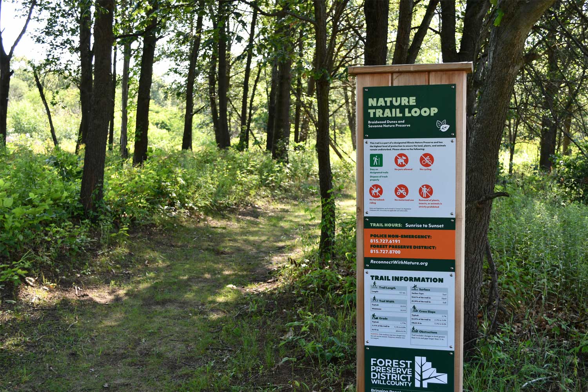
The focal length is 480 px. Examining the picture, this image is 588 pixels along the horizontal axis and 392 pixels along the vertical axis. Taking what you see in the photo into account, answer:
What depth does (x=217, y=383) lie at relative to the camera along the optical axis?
4.39m

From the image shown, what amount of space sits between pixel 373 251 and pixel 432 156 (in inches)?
27.8

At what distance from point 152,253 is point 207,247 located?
1.17 meters

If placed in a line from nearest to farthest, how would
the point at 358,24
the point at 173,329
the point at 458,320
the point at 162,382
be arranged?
1. the point at 458,320
2. the point at 162,382
3. the point at 173,329
4. the point at 358,24

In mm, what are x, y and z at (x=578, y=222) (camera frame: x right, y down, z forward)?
(3650, 335, 6184)

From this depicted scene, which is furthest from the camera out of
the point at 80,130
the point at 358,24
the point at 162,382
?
the point at 80,130

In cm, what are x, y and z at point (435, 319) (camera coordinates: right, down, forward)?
(88, 77, 301)

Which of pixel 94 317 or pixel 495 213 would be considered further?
pixel 495 213

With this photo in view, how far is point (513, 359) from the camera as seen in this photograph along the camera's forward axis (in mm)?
4098

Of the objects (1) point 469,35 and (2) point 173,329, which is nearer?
(2) point 173,329

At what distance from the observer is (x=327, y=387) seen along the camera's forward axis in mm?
4152

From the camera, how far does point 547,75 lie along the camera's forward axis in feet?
23.4

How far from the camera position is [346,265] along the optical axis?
22.7 feet

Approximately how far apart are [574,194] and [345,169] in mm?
10326

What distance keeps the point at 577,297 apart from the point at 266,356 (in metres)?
3.26

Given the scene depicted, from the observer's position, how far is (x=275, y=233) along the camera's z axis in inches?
424

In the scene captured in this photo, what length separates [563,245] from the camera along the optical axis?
5656 mm

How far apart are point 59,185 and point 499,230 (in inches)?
273

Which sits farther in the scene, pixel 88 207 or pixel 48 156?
pixel 48 156

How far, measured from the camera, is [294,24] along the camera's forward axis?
8.46 metres

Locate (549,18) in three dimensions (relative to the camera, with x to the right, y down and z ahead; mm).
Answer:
(2918, -2023, 5496)

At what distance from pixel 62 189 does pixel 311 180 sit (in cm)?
1125

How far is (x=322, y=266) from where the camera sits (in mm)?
7172
